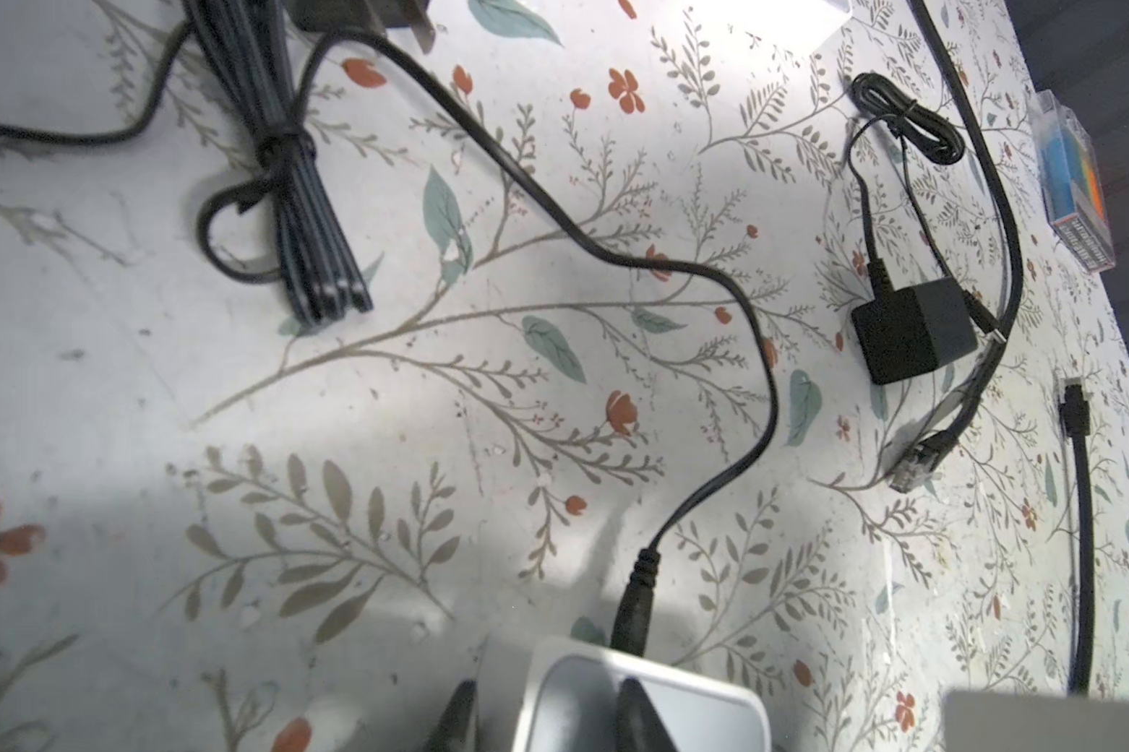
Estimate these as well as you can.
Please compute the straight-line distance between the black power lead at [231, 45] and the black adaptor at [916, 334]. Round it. 24 cm
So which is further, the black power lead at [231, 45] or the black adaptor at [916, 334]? the black adaptor
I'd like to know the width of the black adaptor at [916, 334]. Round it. 3 cm
